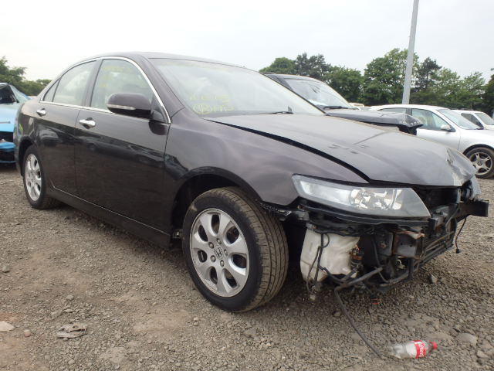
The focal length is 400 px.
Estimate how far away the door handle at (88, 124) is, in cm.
280.1
